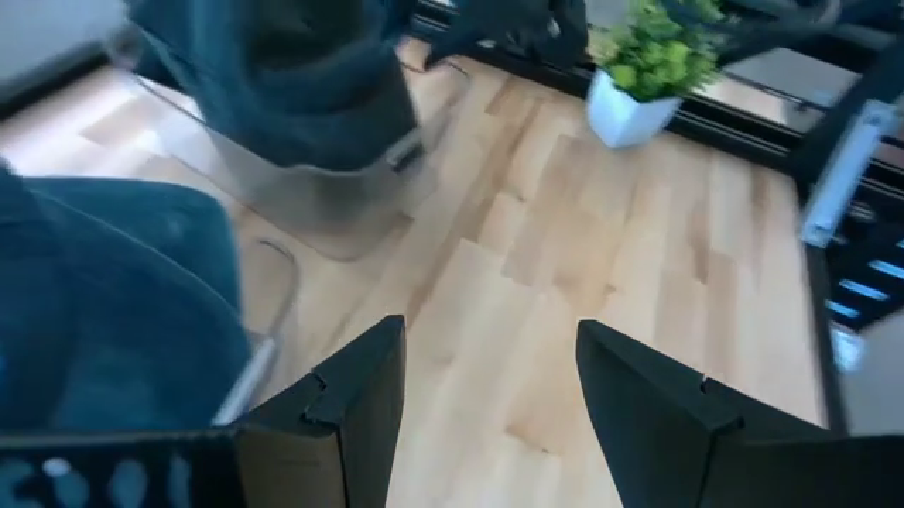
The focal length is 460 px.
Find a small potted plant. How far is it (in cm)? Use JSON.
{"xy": [654, 55], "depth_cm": 42.8}
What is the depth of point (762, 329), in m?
0.405
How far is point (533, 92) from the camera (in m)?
0.579
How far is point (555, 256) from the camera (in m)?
0.419
